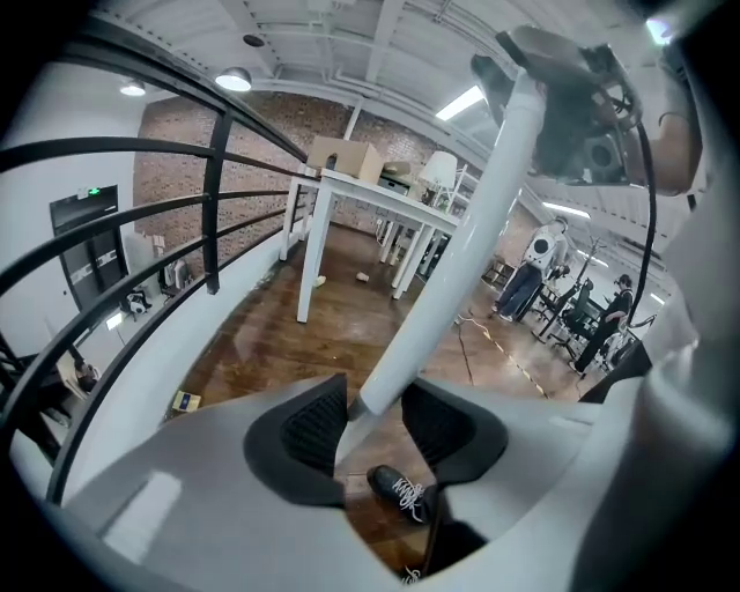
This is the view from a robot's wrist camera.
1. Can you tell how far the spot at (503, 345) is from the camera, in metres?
1.499 metres.
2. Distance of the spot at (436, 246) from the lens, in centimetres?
Around 231.4 centimetres.
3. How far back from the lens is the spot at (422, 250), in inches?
Approximately 55.7 inches.
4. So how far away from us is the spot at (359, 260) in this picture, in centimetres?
It's 215.0 centimetres away.
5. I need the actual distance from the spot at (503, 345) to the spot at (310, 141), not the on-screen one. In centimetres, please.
My estimate is 435.0 centimetres.
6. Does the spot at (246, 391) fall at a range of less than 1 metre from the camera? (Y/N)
Y.
